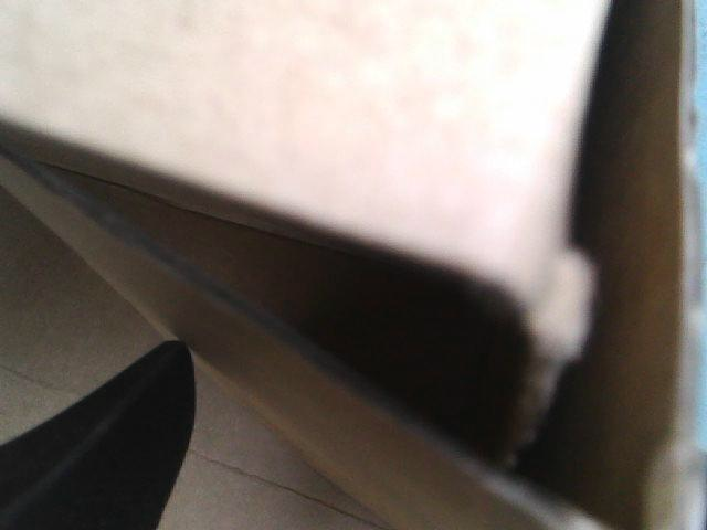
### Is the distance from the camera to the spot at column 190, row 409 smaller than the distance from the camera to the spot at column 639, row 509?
nope

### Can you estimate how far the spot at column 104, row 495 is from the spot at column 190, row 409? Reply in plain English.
Around 3.7 cm, point to point.

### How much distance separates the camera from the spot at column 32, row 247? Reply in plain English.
Depth: 26.7 cm.

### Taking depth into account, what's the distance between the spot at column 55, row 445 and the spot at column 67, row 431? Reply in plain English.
They're about 0.4 cm apart.

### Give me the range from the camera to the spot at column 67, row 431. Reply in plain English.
It's roughly 8.1 cm from the lens.

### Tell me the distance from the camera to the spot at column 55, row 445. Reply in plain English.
Depth: 7.7 cm.

